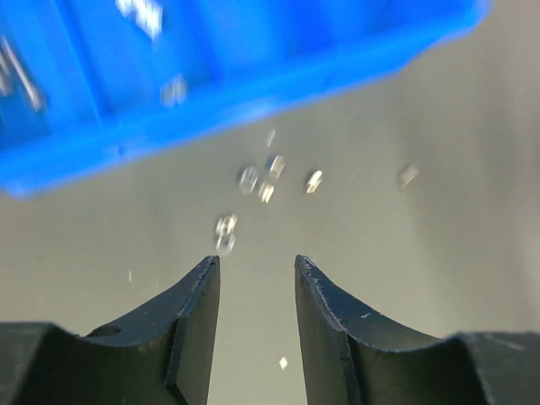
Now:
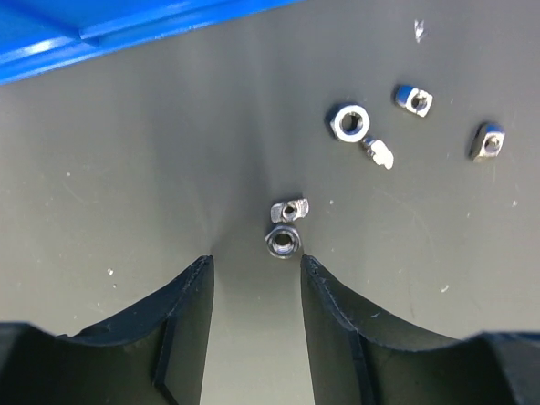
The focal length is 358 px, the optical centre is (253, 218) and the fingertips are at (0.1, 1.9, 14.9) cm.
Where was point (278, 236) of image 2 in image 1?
[225, 239]
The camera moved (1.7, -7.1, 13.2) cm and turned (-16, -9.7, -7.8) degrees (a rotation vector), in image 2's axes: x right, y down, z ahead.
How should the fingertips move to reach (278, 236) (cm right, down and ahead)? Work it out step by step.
Match in image 1: (225, 239)
Lens distortion: small
Without the rotation = (225, 239) rotated by (16, 9.7, 7.8) degrees = (290, 138)
Shift in y = 138 - 236 = -98 px
Pixels from centre = 138 - 218 = -80 px
Depth = (focal length * move down - pixels from centre * move ahead) / shift = (358 * (-7.1) - (-80) * 13.2) / (-98) = (-2541.8 - (-1056)) / (-98) = -1485.8 / (-98) = 15.2 cm
Right of the camera = (x - centre x) * depth / focal length = (278 - 253) * 15.2 / 358 = 1.1 cm
Down from the camera = (y - centre y) * depth / focal length = (236 - 218) * 15.2 / 358 = 0.8 cm
Offset = (right, down, depth) - fingertips = (1.1, 0.8, 15.2) - (0.1, 1.9, 14.9) = (1.0, -1.1, 0.3) cm
Between the fingers? maybe
